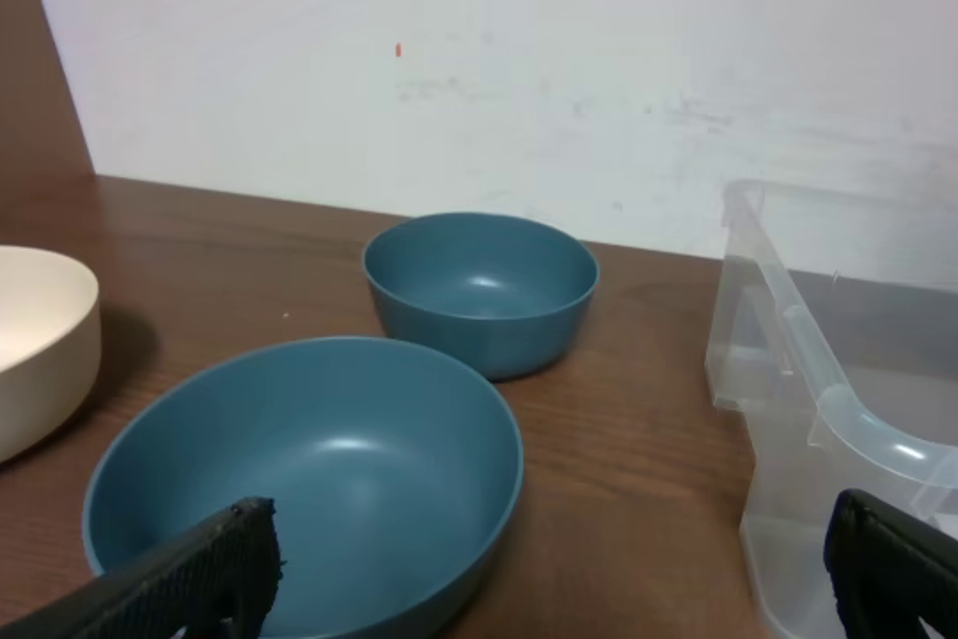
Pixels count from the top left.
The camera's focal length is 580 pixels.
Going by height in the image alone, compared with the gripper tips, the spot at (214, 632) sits lower.
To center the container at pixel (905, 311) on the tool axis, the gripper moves 267 millimeters right and 106 millimeters down.
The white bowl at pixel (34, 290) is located 400 millimeters from the end effector's fingertips.
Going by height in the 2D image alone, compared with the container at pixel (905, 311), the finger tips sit lower.
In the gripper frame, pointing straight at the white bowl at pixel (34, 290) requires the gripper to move down.
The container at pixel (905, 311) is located 423 millimeters from the end effector's fingertips.
